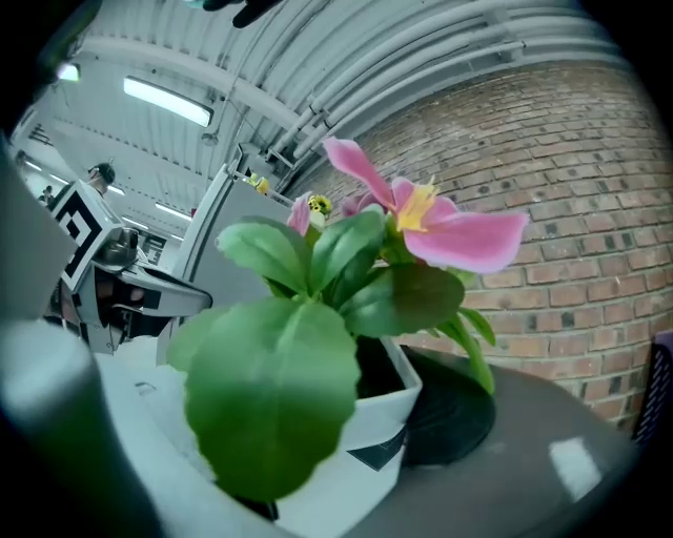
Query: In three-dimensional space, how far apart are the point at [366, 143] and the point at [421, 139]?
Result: about 0.492 m
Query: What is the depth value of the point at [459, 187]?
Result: about 0.451 m
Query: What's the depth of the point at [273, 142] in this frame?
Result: about 1.585 m
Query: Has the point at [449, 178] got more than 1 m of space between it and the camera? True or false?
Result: false
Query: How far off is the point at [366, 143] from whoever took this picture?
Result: about 0.994 m
